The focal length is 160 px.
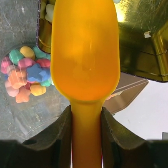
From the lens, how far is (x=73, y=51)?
0.110m

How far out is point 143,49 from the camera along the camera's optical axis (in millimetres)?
222

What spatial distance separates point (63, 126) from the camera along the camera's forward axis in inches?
3.82

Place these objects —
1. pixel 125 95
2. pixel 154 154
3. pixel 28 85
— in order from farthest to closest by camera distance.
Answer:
pixel 125 95
pixel 28 85
pixel 154 154

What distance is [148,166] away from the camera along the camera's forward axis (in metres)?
0.039

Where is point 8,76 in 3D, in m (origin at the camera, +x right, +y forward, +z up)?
(-0.094, 0.206, 0.009)

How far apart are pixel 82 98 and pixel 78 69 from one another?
2.0 centimetres

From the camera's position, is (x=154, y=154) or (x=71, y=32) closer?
(x=154, y=154)

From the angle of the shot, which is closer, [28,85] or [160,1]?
[160,1]

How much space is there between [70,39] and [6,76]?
0.140 meters

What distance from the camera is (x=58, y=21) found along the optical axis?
11.3cm

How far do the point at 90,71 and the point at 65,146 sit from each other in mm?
52

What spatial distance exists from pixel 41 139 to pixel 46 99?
172mm

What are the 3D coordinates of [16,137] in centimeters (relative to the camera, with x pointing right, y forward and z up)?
(-20.5, 49.7, -16.4)

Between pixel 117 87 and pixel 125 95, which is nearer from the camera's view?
pixel 117 87

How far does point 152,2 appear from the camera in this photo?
191 mm

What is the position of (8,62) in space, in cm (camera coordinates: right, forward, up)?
(-9.7, 21.1, 2.8)

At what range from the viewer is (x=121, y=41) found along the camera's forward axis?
0.218m

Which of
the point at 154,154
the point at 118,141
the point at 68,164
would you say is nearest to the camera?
the point at 154,154

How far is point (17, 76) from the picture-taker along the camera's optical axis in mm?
192

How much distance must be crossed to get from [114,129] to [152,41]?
177mm

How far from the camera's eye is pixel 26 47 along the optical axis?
0.211 meters

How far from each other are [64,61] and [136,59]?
13.4cm
